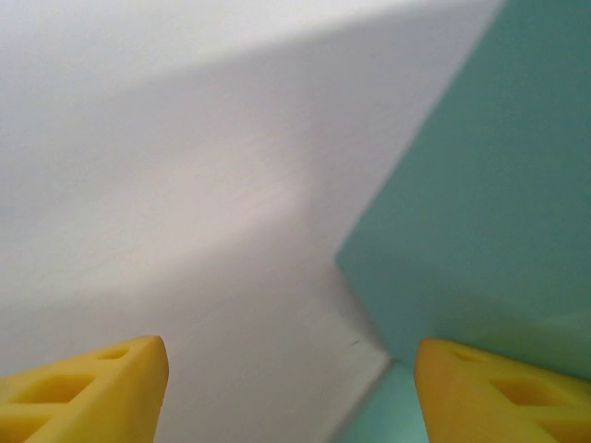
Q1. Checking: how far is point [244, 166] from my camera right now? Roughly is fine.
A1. approx. 14 centimeters

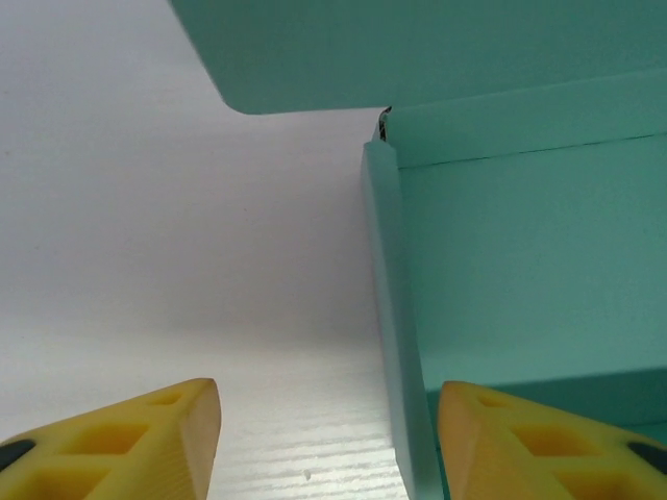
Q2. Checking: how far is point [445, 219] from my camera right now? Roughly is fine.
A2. approx. 14 centimeters

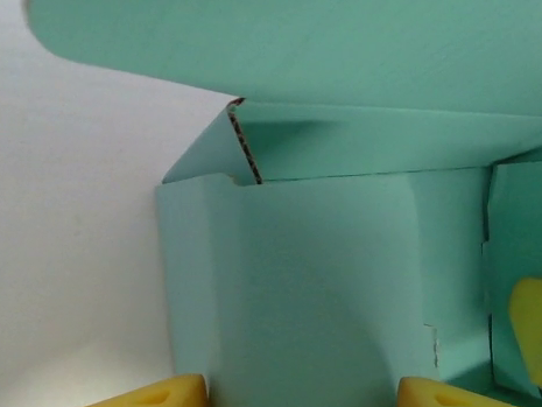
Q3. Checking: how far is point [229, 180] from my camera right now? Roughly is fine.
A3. approx. 8 centimeters

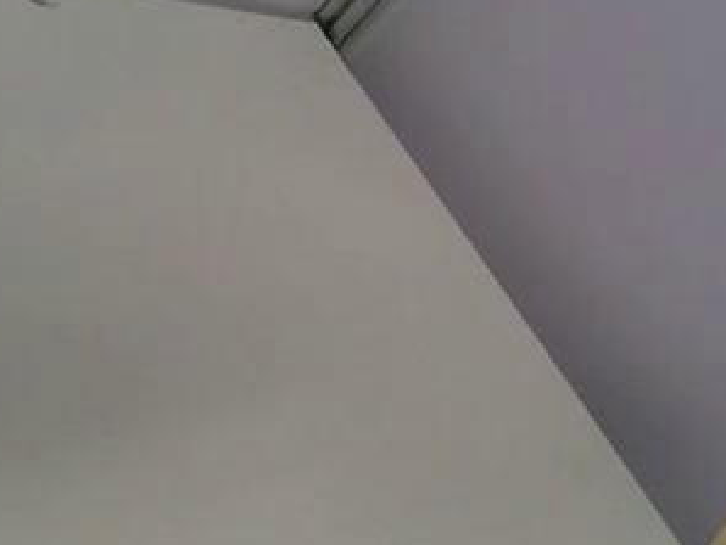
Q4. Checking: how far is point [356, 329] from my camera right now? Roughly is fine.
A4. approx. 58 centimeters

